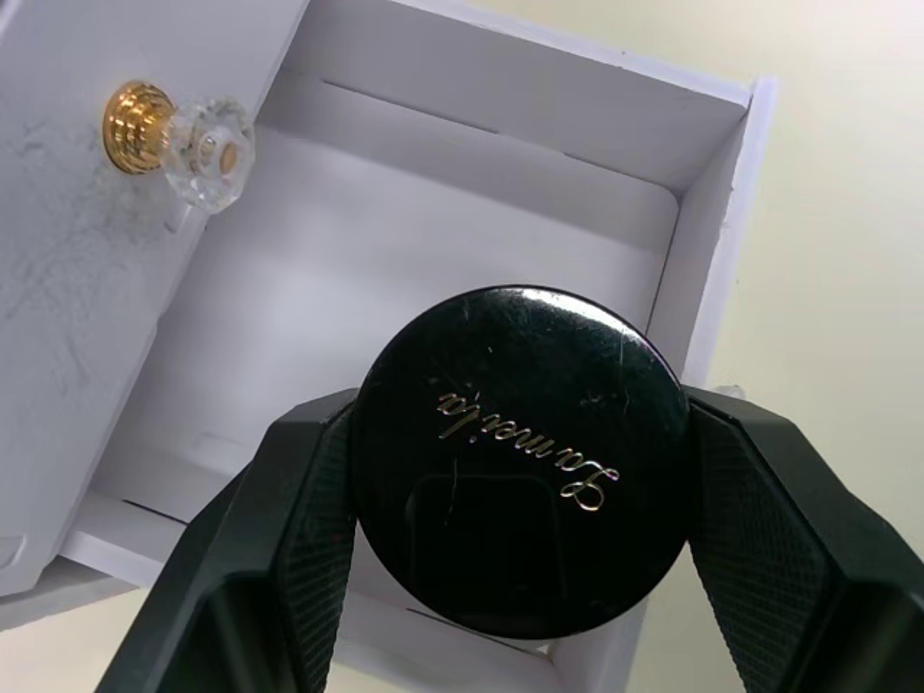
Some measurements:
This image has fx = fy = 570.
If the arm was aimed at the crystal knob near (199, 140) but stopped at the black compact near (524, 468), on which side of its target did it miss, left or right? Right.
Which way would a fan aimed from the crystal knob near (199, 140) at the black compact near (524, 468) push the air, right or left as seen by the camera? Right.
